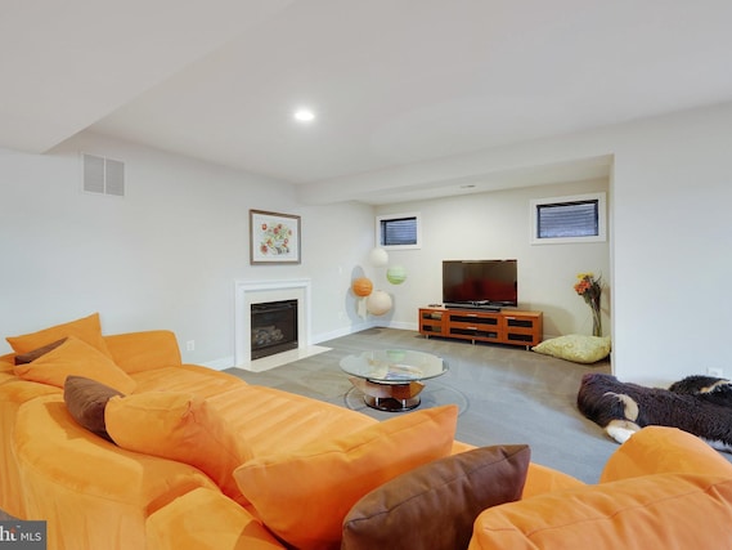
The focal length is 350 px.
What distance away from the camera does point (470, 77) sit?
7.29 ft

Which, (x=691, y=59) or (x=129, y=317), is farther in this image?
(x=129, y=317)

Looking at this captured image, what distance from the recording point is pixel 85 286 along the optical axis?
3.05 metres

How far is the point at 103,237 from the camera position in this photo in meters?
3.16

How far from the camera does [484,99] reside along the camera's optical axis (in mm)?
2518

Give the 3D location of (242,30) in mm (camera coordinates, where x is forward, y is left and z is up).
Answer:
(1392, 494, 981)

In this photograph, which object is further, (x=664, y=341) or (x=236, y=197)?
(x=236, y=197)

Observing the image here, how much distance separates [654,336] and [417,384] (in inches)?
79.3

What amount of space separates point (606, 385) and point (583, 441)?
0.63 m

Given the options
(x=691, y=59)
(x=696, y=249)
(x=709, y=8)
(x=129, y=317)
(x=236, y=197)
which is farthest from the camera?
(x=236, y=197)

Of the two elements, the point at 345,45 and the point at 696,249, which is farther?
the point at 696,249

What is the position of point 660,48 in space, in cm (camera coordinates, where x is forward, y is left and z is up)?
(191, -164, 126)

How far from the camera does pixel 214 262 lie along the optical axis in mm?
4061

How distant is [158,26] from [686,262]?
3741 mm

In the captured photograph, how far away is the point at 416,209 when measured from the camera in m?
6.43

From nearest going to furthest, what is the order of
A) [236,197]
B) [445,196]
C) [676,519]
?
1. [676,519]
2. [236,197]
3. [445,196]

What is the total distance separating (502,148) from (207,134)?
282 cm

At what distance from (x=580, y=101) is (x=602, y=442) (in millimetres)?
2450

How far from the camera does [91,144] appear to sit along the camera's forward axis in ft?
10.1

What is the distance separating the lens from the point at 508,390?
3363 millimetres

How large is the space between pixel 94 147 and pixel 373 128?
2.47m

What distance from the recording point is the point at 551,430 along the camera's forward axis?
257cm

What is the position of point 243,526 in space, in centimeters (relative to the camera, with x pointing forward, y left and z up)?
(82, 29, -59)
